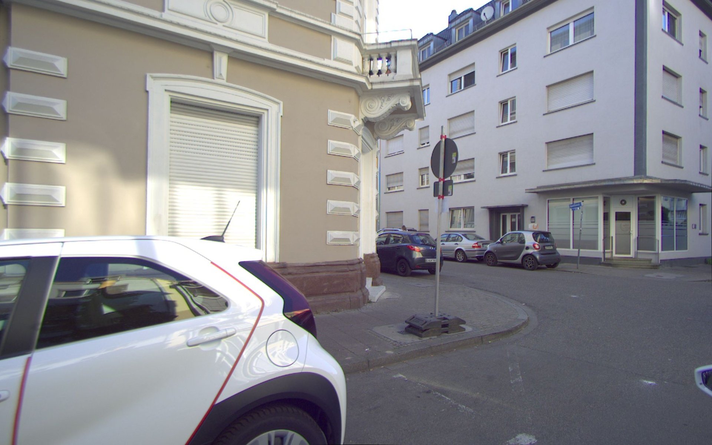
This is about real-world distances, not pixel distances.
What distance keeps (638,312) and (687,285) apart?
15.0 ft

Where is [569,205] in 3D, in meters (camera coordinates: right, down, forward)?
(8.60, -0.78, 14.90)

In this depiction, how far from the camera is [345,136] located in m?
6.98

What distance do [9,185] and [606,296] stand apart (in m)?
10.8

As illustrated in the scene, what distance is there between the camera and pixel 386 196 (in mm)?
28443

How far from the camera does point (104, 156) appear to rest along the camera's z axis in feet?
16.2

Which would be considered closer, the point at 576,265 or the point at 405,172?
the point at 576,265

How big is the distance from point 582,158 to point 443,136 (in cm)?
1438

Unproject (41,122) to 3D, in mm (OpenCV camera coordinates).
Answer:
(-3994, -1241, 4601)

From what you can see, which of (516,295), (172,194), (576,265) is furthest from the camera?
(576,265)

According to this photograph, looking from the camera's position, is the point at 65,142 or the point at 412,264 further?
the point at 412,264

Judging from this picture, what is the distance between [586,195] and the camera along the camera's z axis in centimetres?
1638

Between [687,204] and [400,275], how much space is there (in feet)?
52.2

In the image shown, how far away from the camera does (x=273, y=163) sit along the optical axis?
6218 mm

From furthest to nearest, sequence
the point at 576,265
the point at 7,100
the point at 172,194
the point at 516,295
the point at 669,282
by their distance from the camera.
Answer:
the point at 576,265
the point at 669,282
the point at 516,295
the point at 172,194
the point at 7,100

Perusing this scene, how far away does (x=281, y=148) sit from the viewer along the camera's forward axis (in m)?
6.27

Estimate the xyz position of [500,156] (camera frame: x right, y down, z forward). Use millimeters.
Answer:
(8279, -3844, 21348)

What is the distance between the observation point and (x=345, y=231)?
274 inches

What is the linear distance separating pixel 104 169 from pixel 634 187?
1788cm

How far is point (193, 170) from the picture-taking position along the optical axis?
580cm

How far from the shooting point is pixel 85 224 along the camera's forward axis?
4.83 metres

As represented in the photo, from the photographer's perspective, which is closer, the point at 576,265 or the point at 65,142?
the point at 65,142

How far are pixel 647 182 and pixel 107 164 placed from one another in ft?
60.4
